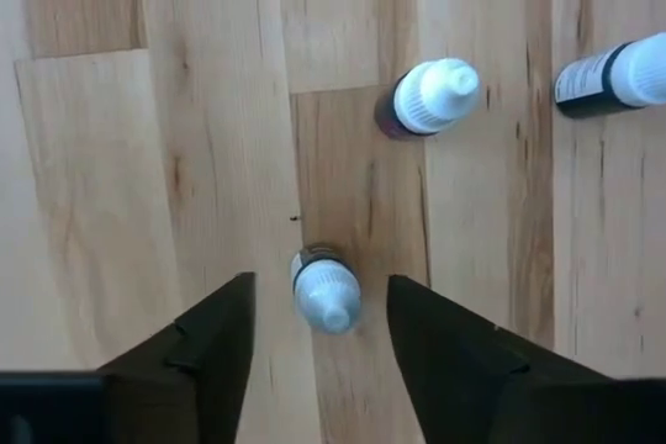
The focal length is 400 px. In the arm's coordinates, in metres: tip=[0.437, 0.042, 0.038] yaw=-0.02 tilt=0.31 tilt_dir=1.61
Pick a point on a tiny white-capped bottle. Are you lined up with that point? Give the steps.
Tiny white-capped bottle: pixel (327, 290)
Spot straight below the gripper: (329, 295)
Gap right in the image ≈ -0.001 m
Gap up in the image ≈ 0.003 m
Image right, in the arm's axes = (cos(yaw), sin(yaw)) = (cos(-0.02), sin(-0.02)) = (1.000, -0.020)
Image up, in the arm's axes = (-sin(yaw), cos(yaw)) = (0.020, 1.000)
Move = gap right × image right + gap up × image up = -0.001 × (1.000, -0.020) + 0.003 × (0.020, 1.000) = (-0.001, 0.003) m
Goal = tip + move = (0.437, 0.042) + (-0.001, 0.003) = (0.436, 0.045) m
Length of the move = √((-0.001)² + 0.003²) = 0.003 m
Lined up (within 0.02 m)? 0.003 < 0.02, so yes
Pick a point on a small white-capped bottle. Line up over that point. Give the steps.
Small white-capped bottle: pixel (628, 79)
Spot straight below the gripper: (329, 295)
Gap right in the image ≈ 0.079 m
Gap up in the image ≈ 0.058 m
Image right, in the arm's axes = (cos(yaw), sin(yaw)) = (cos(-0.02), sin(-0.02)) = (1.000, -0.020)
Image up, in the arm's axes = (-sin(yaw), cos(yaw)) = (0.020, 1.000)
Move = gap right × image right + gap up × image up = 0.079 × (1.000, -0.020) + 0.058 × (0.020, 1.000) = (0.080, 0.056) m
Goal = tip + move = (0.437, 0.042) + (0.080, 0.056) = (0.517, 0.098) m
Length of the move = √(0.080² + 0.056²) = 0.098 m
Lined up before the move (within 0.02 m)? 0.098 ≥ 0.02, so no
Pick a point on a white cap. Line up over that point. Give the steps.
White cap: pixel (435, 96)
Spot straight below the gripper: (329, 295)
Gap right in the image ≈ 0.023 m
Gap up in the image ≈ 0.049 m
Image right, in the arm's axes = (cos(yaw), sin(yaw)) = (cos(-0.02), sin(-0.02)) = (1.000, -0.020)
Image up, in the arm's axes = (-sin(yaw), cos(yaw)) = (0.020, 1.000)
Move = gap right × image right + gap up × image up = 0.023 × (1.000, -0.020) + 0.049 × (0.020, 1.000) = (0.024, 0.049) m
Goal = tip + move = (0.437, 0.042) + (0.024, 0.049) = (0.461, 0.091) m
Length of the move = √(0.024² + 0.049²) = 0.055 m
Lined up before the move (within 0.02 m)? 0.055 ≥ 0.02, so no
